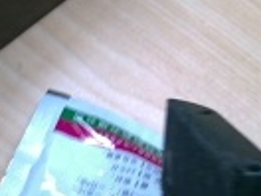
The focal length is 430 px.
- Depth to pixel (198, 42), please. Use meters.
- 0.216 meters.
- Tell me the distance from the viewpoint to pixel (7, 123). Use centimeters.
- 17.4 centimeters.
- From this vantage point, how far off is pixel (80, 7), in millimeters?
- 211 millimeters.
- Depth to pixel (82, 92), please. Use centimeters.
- 18.9 centimeters.
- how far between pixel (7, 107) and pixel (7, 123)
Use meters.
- 0.007 meters.
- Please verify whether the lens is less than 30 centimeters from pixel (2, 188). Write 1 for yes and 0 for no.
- 1
